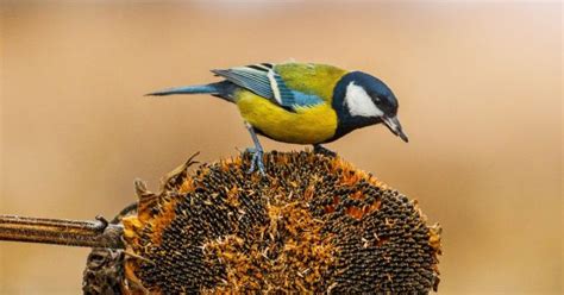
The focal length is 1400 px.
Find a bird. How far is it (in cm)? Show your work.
Location: (301, 102)
Edge pixels: (149, 93), (396, 110)
Span in the image = sqrt((396 - 149)^2 + (110 - 93)^2) = 248 px
Real span: about 12.8 cm
Depth = focal length * real span / span in the image = 1400 * 12.8 / 248 = 72.3 cm
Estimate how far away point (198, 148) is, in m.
0.933
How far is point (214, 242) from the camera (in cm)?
67.4
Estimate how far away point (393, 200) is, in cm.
68.7
